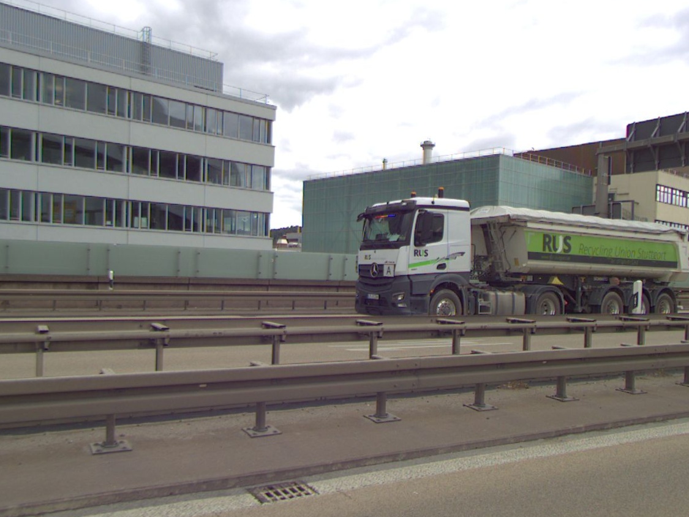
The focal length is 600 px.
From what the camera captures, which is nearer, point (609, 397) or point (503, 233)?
point (609, 397)

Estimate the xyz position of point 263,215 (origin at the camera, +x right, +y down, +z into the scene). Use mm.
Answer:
(-6770, -3427, 49551)

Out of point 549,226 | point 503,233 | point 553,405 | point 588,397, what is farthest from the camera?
point 503,233

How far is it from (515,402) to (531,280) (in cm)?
1195

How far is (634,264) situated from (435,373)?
16037 mm

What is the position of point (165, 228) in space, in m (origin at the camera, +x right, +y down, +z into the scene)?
(-13.11, -2.14, 43.43)

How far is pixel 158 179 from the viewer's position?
1696 inches

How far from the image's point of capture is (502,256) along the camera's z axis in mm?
18513

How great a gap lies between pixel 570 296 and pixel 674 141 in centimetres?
1522

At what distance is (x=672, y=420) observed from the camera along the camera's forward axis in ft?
22.1

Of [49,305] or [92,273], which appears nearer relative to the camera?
[49,305]

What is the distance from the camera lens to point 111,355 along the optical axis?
28.6 feet

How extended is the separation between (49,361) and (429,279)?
983 centimetres

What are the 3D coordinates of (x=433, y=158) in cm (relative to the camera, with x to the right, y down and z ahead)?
(1064, -1157, 7417)

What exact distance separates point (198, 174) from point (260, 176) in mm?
5884

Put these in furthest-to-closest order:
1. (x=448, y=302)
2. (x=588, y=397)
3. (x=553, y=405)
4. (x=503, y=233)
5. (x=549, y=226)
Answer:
1. (x=503, y=233)
2. (x=549, y=226)
3. (x=448, y=302)
4. (x=588, y=397)
5. (x=553, y=405)

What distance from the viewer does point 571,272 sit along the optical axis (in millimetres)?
18745

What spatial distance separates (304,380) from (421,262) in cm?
1078

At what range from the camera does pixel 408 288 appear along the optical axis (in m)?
16.1

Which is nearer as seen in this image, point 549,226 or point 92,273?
point 549,226

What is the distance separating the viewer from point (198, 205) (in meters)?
45.4

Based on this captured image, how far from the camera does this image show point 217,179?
46.6 m

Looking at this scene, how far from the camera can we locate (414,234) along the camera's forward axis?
637 inches
